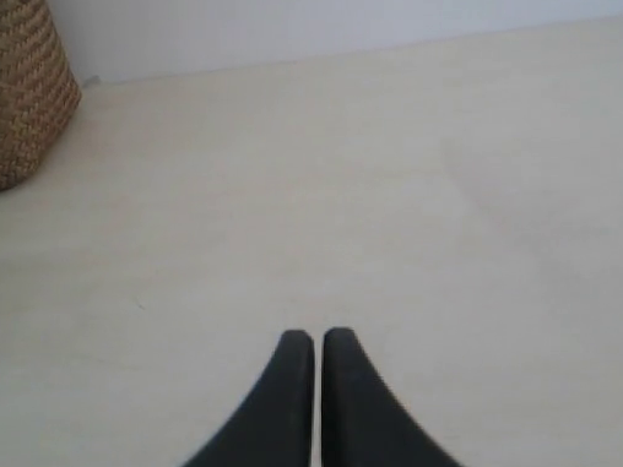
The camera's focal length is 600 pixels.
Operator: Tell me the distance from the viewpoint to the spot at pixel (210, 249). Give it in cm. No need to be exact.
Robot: 40
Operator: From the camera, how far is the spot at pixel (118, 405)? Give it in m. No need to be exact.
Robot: 0.31
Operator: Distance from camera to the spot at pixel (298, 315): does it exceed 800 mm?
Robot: No
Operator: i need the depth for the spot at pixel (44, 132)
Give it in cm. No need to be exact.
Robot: 51
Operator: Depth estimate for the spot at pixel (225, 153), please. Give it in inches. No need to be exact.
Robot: 20
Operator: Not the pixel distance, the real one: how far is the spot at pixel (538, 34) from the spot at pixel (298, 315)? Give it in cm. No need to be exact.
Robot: 43
